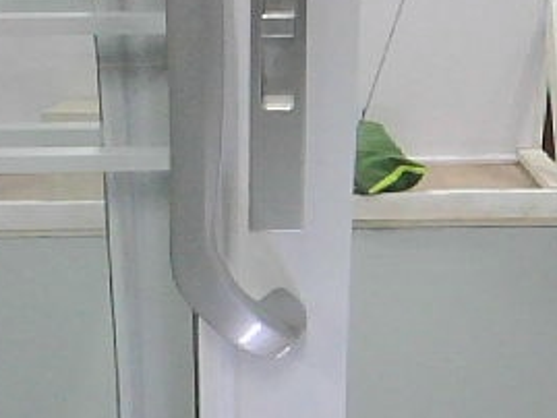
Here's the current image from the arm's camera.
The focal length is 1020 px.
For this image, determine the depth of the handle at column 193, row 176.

about 48.3 cm

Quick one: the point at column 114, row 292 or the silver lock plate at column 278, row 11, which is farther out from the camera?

the point at column 114, row 292

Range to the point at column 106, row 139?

about 54.1 cm

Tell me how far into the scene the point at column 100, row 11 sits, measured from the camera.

about 51.4 cm

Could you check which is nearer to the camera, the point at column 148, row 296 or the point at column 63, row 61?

the point at column 63, row 61

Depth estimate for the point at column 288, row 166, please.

about 50.1 cm

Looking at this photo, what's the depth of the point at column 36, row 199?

about 56.0 cm

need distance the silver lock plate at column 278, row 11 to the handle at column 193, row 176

about 8.5 cm

